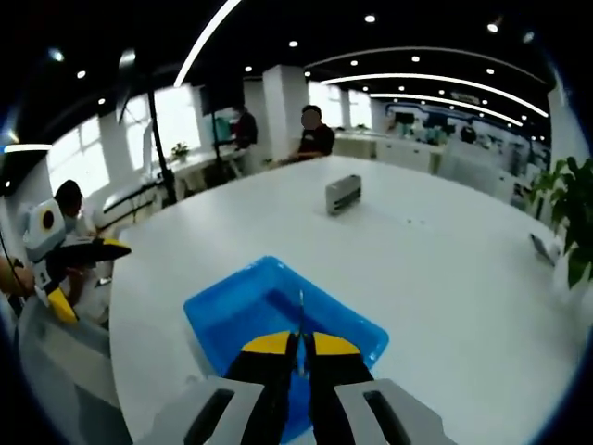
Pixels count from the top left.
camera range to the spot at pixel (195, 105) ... 2989 millimeters.
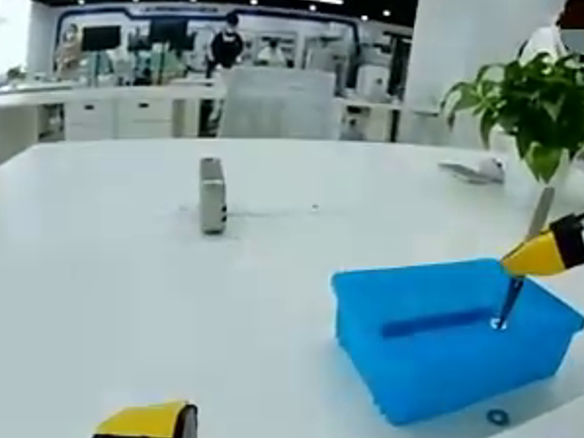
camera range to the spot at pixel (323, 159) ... 956 millimeters.
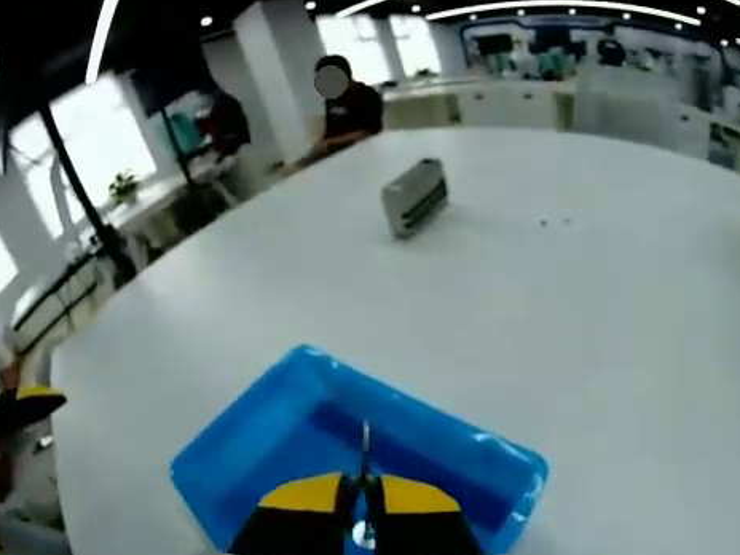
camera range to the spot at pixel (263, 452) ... 202 millimeters.
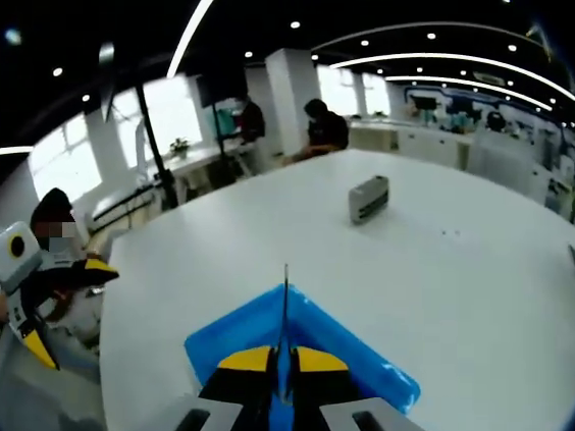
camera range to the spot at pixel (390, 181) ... 597 millimeters.
